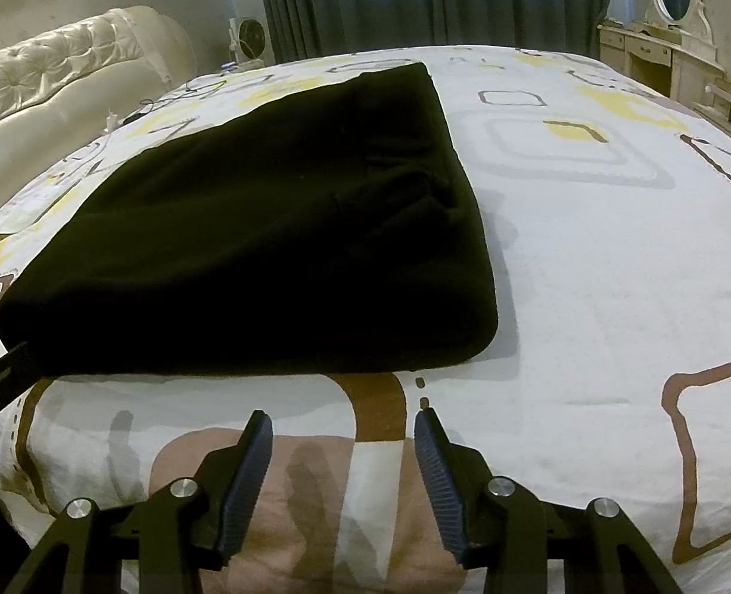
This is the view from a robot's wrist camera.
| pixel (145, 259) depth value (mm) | 163 |
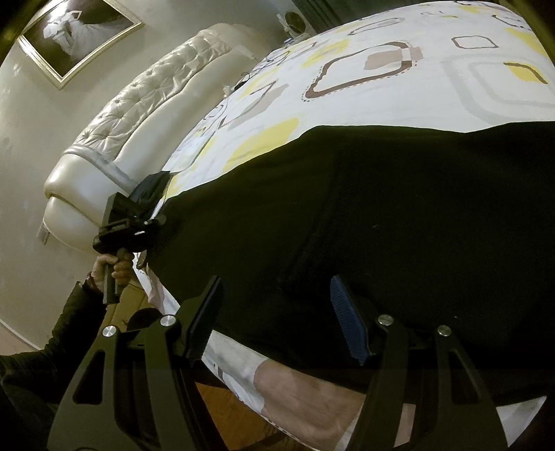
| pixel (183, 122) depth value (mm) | 1045 |
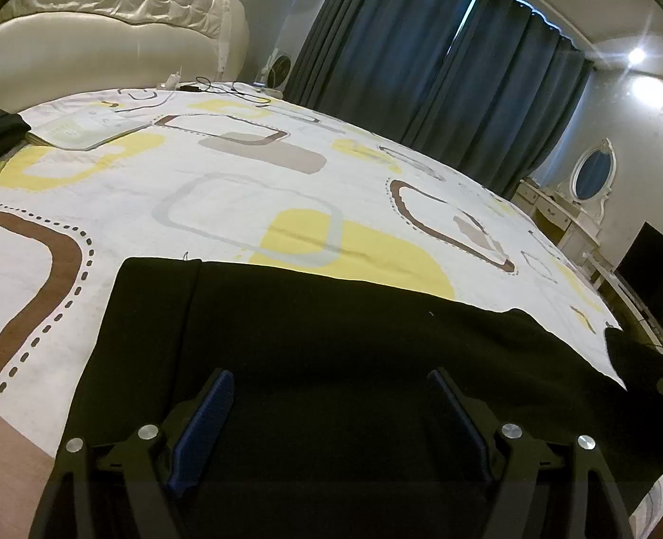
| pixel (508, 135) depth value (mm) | 2614 |
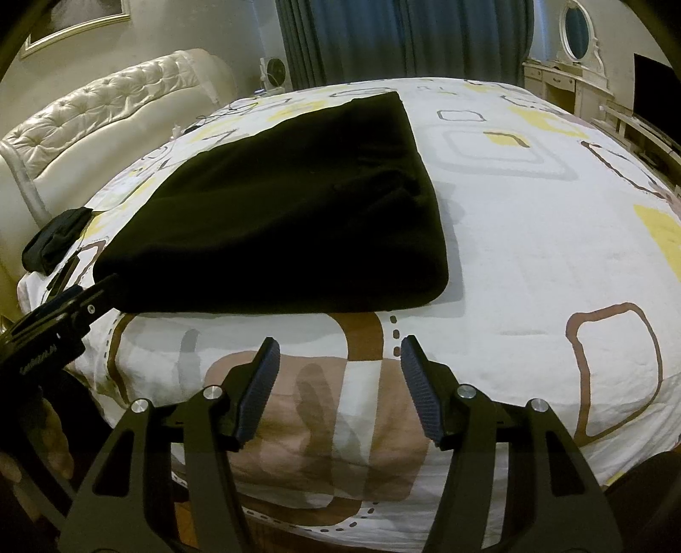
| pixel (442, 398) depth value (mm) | 73 |
